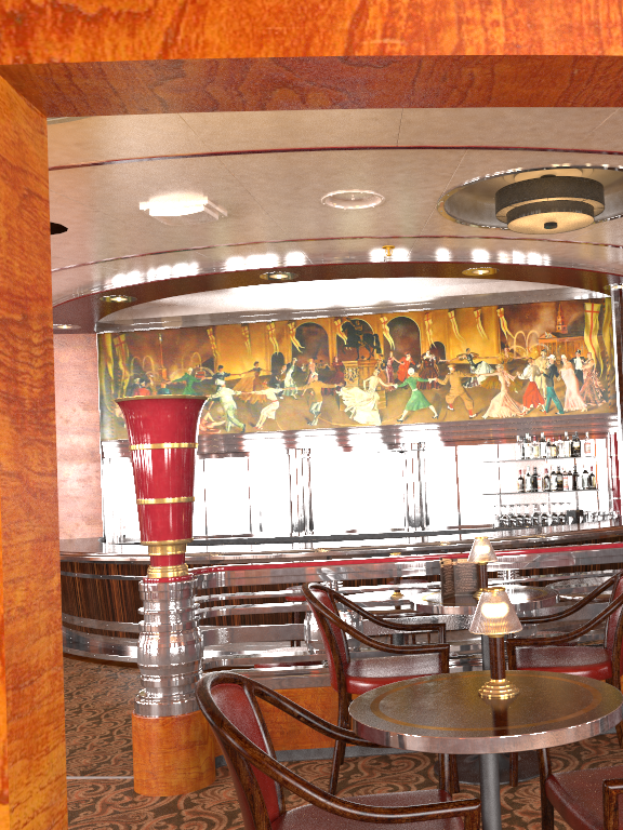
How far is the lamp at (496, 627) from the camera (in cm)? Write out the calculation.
Edge pixels: (498, 587), (490, 699)
Real size ≈ 27.2 cm
Apparent size = √((498 - 490)² + (699 - 587)²) = 112 px
Focal length ≈ 960 px
Depth = focal length · real size / apparent size = 960 · 27.2 / 112 = 233.1 cm
